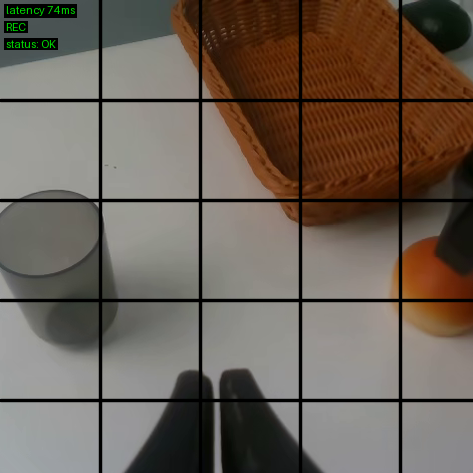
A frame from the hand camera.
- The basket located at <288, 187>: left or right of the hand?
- Right.
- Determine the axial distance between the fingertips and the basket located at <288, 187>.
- 28.5cm.
